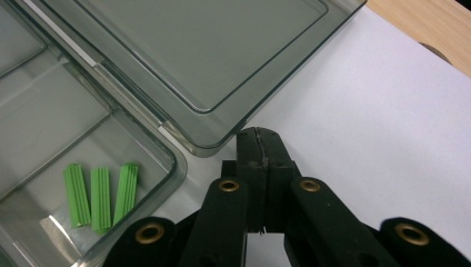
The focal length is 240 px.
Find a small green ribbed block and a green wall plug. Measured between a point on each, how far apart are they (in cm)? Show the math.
Small green ribbed block: pixel (79, 209), depth ≈ 9.2 cm
Green wall plug: pixel (100, 172), depth ≈ 9.7 cm
Gap across the image ≈ 1.5 cm
Depth gap = 9.7 - 9.2 = 0.5 cm
Distance = √(gap across the image² + depth gap²) = √(1.5² + 0.5²) = 1.6 cm
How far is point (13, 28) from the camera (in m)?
0.10
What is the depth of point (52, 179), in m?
0.10
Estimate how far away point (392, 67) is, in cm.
13.8
